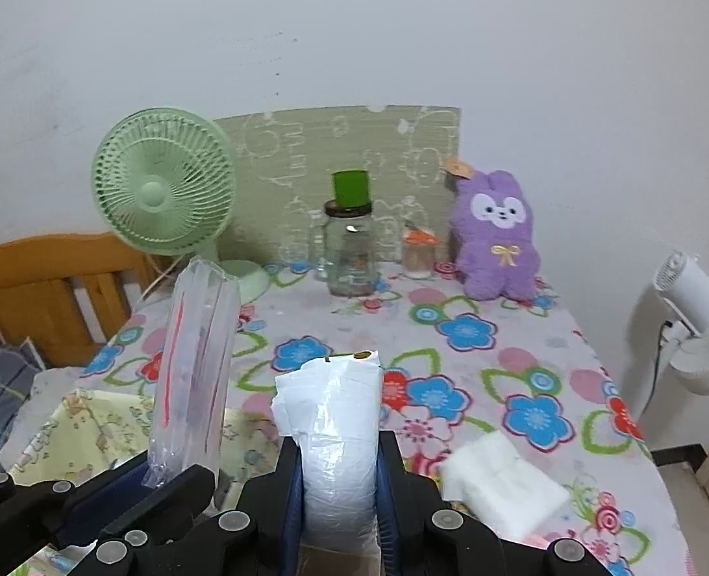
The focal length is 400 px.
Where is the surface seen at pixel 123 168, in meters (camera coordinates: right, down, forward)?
(-0.303, -0.170, 0.455)

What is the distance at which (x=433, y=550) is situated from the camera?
0.068 meters

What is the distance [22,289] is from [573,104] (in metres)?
1.300

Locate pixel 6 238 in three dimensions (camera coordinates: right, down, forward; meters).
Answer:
(-0.895, -0.170, 0.746)

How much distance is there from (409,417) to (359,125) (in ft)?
1.600

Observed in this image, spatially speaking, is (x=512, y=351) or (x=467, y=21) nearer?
(x=512, y=351)

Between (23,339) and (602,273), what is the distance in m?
1.477

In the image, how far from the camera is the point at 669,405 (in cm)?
88.7

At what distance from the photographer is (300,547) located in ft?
0.304

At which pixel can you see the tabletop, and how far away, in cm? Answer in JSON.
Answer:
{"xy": [567, 365], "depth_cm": 45.0}

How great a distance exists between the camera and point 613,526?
0.812 feet

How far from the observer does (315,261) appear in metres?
0.759

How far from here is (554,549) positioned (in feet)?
0.201

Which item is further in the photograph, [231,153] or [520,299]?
[520,299]

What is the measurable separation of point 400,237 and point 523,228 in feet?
0.749

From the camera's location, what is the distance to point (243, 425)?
0.270 metres

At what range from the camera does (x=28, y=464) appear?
0.218 meters

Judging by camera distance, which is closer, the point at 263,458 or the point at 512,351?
the point at 263,458
